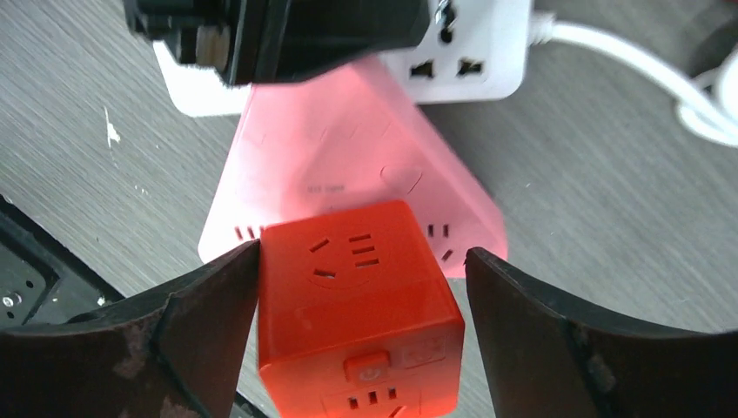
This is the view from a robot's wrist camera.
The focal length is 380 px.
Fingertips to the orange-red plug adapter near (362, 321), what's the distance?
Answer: 4.5 centimetres
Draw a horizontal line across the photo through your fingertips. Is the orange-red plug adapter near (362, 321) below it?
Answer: yes
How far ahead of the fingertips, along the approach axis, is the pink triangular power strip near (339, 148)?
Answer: 2.7 centimetres
